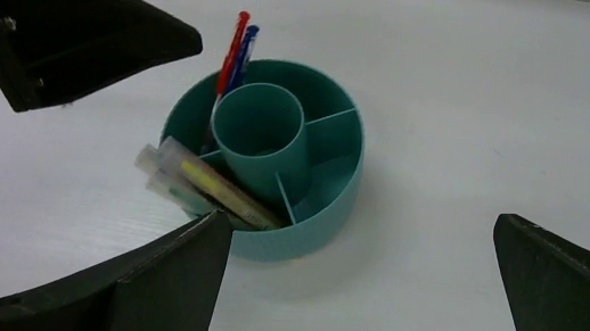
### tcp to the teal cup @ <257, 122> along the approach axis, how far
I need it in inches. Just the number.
6.6

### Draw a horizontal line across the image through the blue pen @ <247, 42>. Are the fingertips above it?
Nope.

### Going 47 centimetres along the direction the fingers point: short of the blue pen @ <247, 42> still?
Nope.

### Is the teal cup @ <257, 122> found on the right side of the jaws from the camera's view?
Nope.

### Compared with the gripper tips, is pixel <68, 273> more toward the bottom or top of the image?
Bottom.

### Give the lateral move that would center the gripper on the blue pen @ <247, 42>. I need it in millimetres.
left by 86

